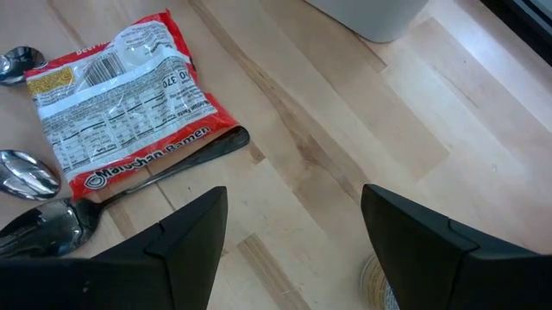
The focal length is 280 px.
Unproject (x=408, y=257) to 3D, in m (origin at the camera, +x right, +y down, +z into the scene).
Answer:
(0.040, 0.031, 0.083)

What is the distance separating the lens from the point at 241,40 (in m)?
0.27

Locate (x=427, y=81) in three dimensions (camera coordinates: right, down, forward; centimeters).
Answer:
(14.3, -6.8, 26.2)

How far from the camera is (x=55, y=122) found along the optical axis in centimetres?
21.2

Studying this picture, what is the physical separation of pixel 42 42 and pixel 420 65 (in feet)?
1.18

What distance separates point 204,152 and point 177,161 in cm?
2.4

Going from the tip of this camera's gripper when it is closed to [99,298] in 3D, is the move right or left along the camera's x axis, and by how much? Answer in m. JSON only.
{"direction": "left", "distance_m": 0.036}

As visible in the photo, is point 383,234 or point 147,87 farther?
point 147,87

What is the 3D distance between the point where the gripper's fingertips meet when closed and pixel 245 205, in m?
0.13

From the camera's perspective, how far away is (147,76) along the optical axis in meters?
0.22

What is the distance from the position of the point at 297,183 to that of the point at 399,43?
17.1 centimetres

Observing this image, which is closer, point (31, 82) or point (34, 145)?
point (31, 82)

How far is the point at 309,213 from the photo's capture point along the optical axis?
0.762 ft

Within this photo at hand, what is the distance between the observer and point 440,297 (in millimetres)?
70

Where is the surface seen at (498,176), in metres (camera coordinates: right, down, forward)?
(0.194, 0.019, 0.241)

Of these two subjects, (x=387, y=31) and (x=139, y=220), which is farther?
(x=387, y=31)

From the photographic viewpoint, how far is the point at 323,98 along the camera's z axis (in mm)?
256

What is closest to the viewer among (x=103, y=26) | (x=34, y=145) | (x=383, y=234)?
(x=383, y=234)

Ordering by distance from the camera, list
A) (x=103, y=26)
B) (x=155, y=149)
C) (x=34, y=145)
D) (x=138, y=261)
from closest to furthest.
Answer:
(x=138, y=261), (x=155, y=149), (x=34, y=145), (x=103, y=26)

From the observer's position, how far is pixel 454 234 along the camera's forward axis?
0.07 meters

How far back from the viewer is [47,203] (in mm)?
213

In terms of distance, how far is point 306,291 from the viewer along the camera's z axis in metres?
0.22

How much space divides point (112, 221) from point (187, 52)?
0.513 feet

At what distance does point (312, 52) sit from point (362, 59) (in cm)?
4.8

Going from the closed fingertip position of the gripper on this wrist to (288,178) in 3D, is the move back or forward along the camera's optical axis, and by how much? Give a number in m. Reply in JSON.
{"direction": "forward", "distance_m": 0.130}

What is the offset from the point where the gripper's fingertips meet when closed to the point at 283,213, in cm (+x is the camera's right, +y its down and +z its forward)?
(-0.4, 3.1, 12.3)

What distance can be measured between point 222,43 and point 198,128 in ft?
0.32
